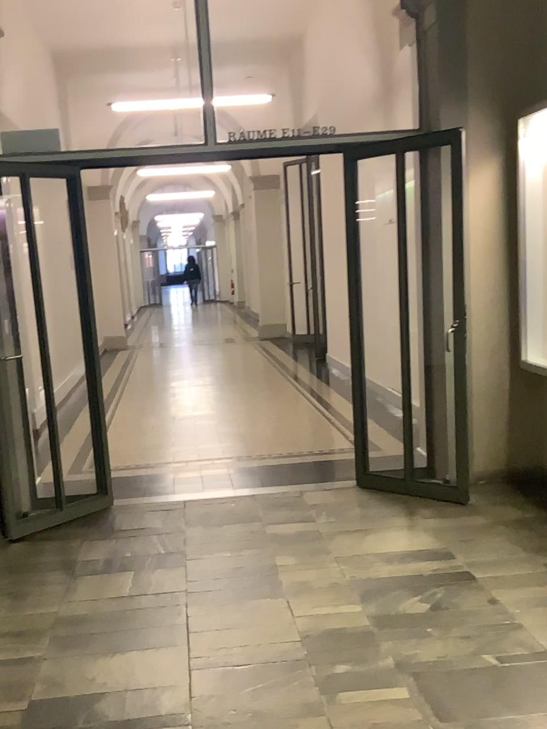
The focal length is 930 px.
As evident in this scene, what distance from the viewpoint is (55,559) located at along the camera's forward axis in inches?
189

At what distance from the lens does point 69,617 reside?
4021 millimetres

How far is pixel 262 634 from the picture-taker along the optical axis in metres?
3.75

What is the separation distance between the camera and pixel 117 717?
3.09m

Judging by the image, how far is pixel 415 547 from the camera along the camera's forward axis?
4.77 meters

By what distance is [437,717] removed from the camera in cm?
299
